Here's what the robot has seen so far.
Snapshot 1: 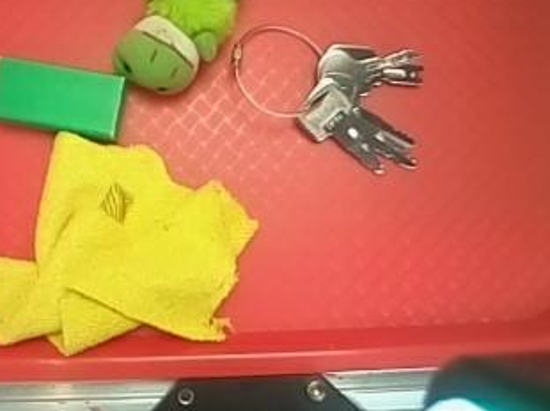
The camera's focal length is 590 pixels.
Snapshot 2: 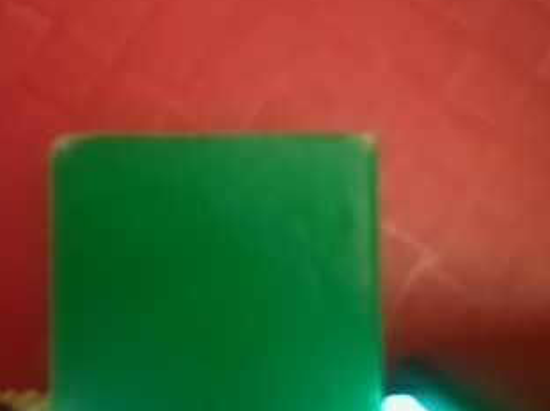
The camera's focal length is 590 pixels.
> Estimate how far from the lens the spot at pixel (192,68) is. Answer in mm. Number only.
75
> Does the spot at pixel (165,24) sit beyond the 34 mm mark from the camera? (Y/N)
Y.
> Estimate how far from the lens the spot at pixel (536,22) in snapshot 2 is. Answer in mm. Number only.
82
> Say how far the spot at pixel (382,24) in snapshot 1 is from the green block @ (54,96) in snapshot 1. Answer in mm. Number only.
163
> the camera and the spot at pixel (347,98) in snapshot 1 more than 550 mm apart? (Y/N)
N.
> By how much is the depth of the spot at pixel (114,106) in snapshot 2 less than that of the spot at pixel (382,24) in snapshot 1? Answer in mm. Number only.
225
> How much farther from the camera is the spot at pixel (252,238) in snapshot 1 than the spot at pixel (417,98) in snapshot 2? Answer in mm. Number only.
201
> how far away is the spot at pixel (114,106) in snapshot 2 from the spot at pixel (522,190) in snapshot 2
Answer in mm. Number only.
54
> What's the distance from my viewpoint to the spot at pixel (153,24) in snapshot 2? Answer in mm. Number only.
75
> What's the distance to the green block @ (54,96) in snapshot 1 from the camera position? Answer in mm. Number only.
258
